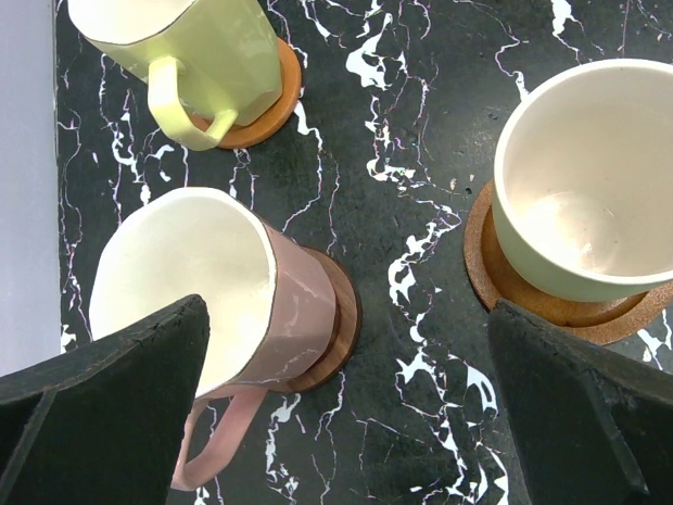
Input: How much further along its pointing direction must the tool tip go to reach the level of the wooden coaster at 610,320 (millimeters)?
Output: 41
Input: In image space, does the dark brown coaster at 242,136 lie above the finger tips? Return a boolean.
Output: true
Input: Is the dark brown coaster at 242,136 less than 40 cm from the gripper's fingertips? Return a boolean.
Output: true
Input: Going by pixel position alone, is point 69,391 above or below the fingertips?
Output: below
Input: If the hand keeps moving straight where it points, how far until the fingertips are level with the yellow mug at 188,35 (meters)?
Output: 0.139
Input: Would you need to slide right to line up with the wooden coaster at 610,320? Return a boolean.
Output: true
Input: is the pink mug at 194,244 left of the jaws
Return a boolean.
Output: true
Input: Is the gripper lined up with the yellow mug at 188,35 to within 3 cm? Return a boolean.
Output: false
